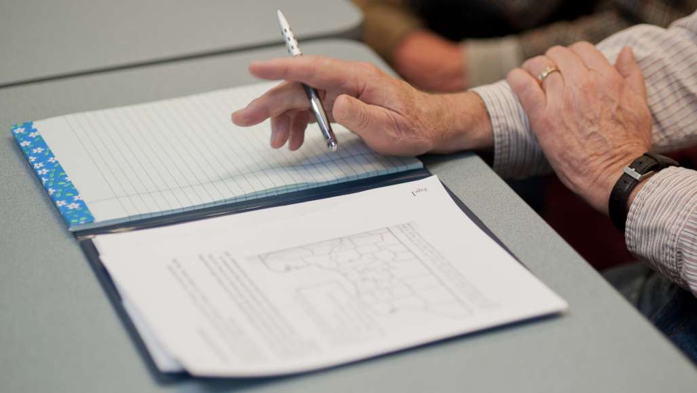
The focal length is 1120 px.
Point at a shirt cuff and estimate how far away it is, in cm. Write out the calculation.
Pixel: (512, 134)
Edge pixels: (492, 83), (527, 175)
Size in pixels = √((527 - 492)² + (175 - 83)²) = 98 px
Physical size ≈ 7.9 cm
Depth = focal length × physical size / size in pixels = 1120 × 7.9 / 98 = 90.3 cm
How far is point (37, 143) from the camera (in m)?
0.81
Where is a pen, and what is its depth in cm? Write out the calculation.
Pixel: (308, 89)
Edge pixels: (277, 9), (334, 151)
Size in pixels = √((334 - 277)² + (151 - 9)²) = 153 px
Physical size ≈ 11.0 cm
Depth = focal length × physical size / size in pixels = 1120 × 11.0 / 153 = 80.5 cm
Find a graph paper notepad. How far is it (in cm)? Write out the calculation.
Pixel: (181, 158)
Edge pixels: (30, 161), (415, 158)
Size in pixels = √((415 - 30)² + (161 - 158)²) = 385 px
Physical size ≈ 27.8 cm
Depth = focal length × physical size / size in pixels = 1120 × 27.8 / 385 = 80.9 cm
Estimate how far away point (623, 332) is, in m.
0.67
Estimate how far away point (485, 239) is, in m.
0.73
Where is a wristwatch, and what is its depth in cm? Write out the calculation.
Pixel: (631, 182)
Edge pixels: (610, 218), (655, 154)
Size in pixels = √((655 - 610)² + (218 - 154)²) = 78 px
Physical size ≈ 5.9 cm
Depth = focal length × physical size / size in pixels = 1120 × 5.9 / 78 = 84.7 cm
